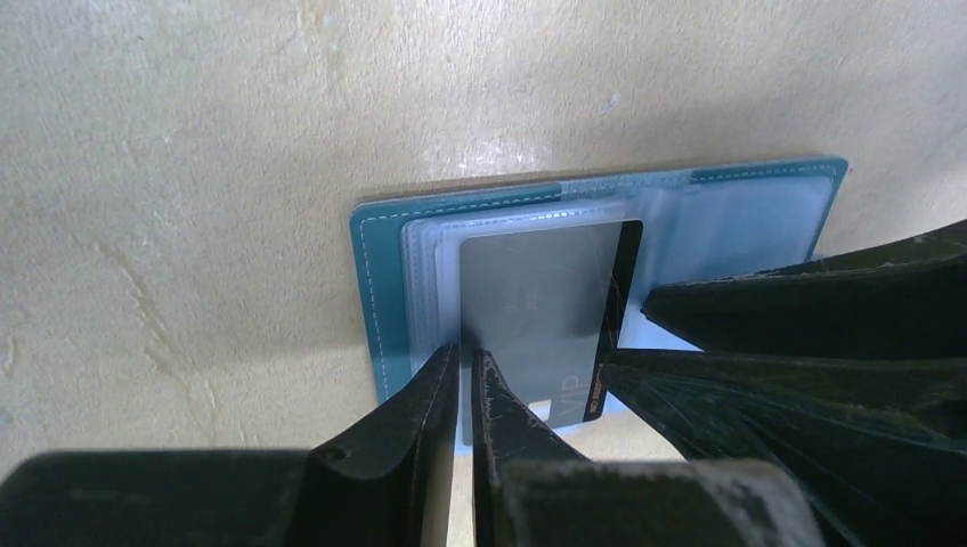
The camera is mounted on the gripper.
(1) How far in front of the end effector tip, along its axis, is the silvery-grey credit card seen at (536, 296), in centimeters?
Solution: 1.5
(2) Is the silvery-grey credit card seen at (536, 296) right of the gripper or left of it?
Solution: right
